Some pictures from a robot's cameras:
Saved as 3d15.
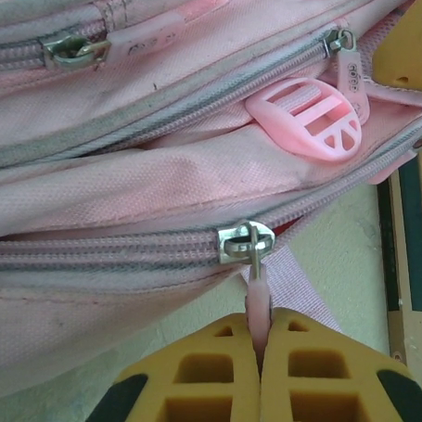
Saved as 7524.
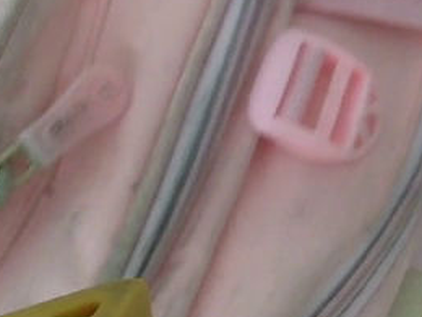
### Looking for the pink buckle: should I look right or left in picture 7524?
right

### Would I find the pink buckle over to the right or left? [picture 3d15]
right

